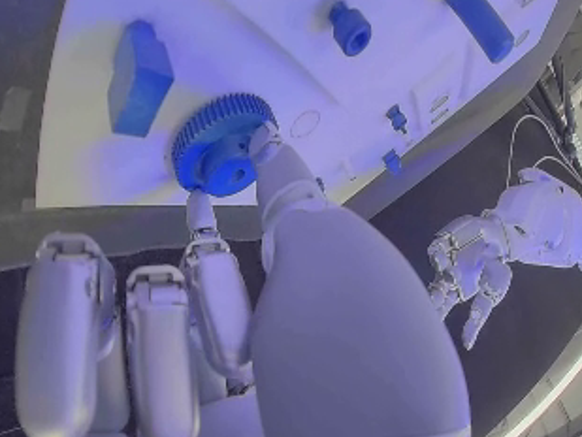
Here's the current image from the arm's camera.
How wide is the small blue peg where the fingers would close on it? [mm] Answer in JSON.
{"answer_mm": 17}
From the camera, how far is the blue block? [mm] Answer in JSON.
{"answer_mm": 57}
